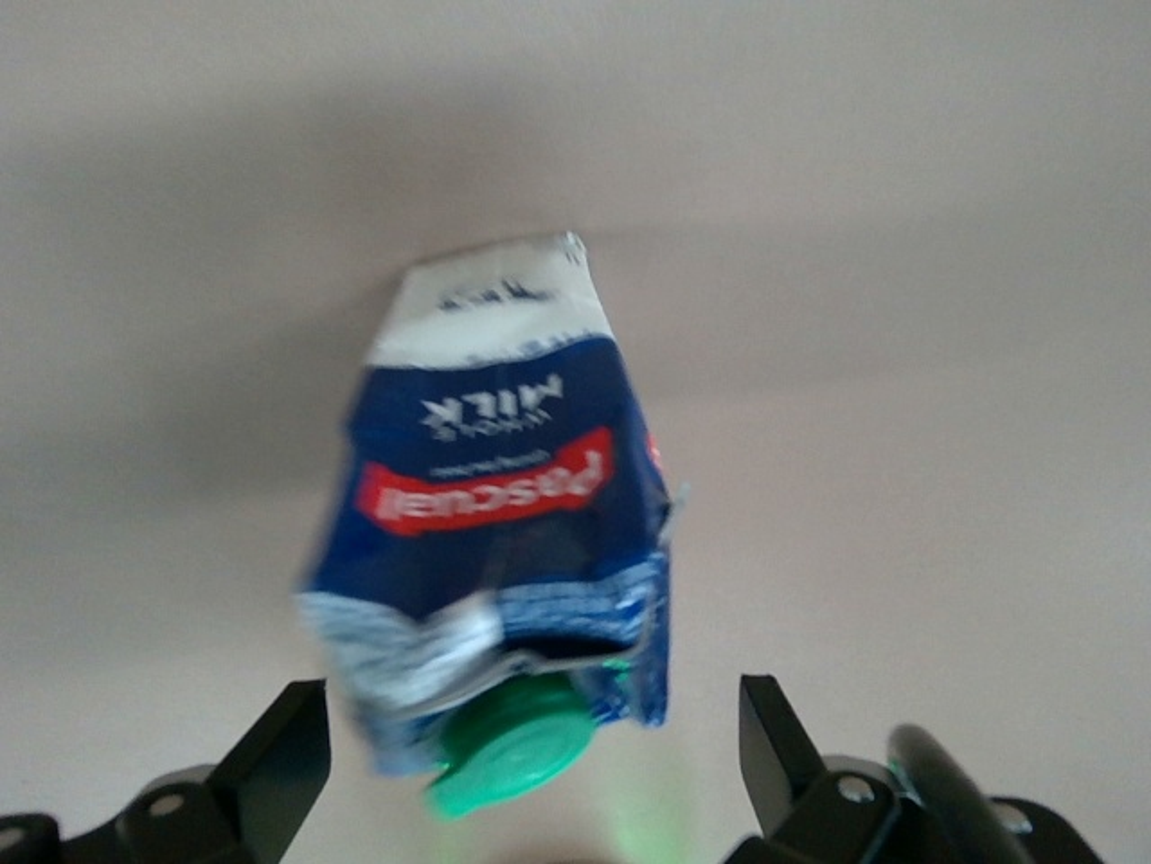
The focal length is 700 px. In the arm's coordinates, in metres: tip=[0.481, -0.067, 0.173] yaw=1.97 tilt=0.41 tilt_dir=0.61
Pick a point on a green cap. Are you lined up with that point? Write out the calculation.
Green cap: pixel (522, 733)
Spot straight below the gripper: (534, 688)
Offset right in the image ≈ -0.003 m
Offset up in the image ≈ 0.023 m, ignoring height (the point only appears below the landing spot because of the viewpoint)
Image right, in the arm's axes = (cos(yaw), sin(yaw)) = (cos(1.97), sin(1.97)) = (-0.389, 0.921)
Image up, in the arm's axes = (-sin(yaw), cos(yaw)) = (-0.921, -0.389)
Move = offset right * image right + offset up * image up = -0.003 * (-0.389, 0.921) + 0.023 * (-0.921, -0.389) = (-0.020, -0.012) m
Target = tip + move = (0.481, -0.067) + (-0.020, -0.012) = (0.461, -0.079) m
Length of the move = sqrt((-0.020)^2 + (-0.012)^2) = 0.023 m
Lined up (within 0.02 m)? 0.023 >= 0.02, so no
